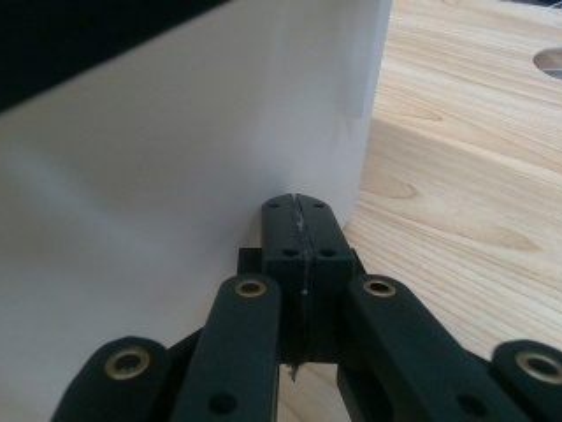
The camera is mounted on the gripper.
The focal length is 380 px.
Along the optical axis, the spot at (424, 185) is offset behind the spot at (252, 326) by 0.127 meters.
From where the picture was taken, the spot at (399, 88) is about 0.248 meters away.
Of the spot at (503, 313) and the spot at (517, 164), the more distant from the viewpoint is the spot at (517, 164).
